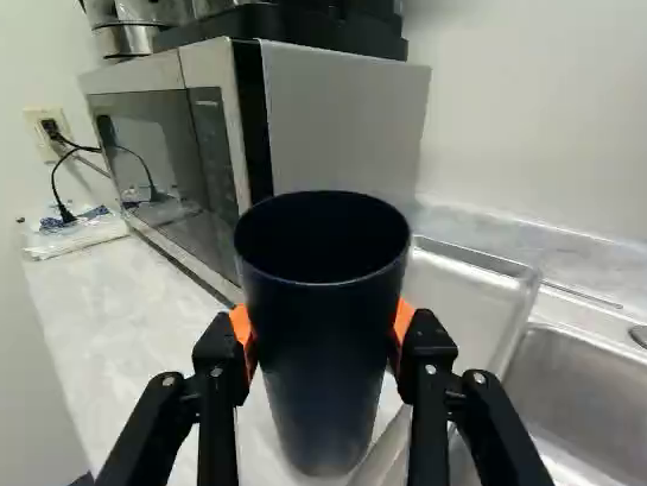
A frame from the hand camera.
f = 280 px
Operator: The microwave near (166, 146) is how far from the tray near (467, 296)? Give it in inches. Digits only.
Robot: 19.3
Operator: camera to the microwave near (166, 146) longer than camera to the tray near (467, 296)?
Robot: no
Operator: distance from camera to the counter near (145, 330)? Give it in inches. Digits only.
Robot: 14.5
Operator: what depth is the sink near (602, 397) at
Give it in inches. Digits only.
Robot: 13.3
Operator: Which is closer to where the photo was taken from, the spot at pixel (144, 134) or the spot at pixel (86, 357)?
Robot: spot at pixel (86, 357)
